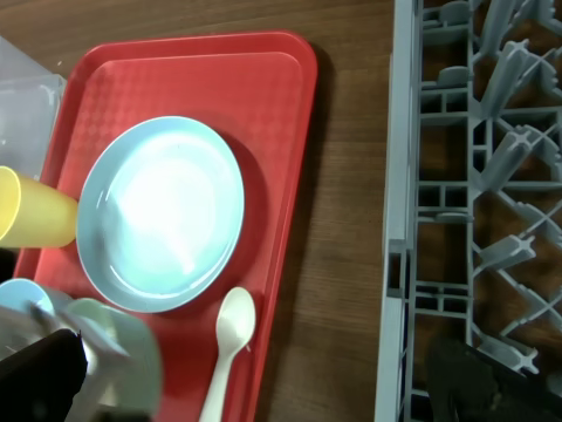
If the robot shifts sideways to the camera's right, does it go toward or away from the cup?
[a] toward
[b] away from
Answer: [b] away from
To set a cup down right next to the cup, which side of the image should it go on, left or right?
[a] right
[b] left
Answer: [b] left
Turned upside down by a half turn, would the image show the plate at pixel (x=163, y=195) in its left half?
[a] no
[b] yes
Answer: [a] no
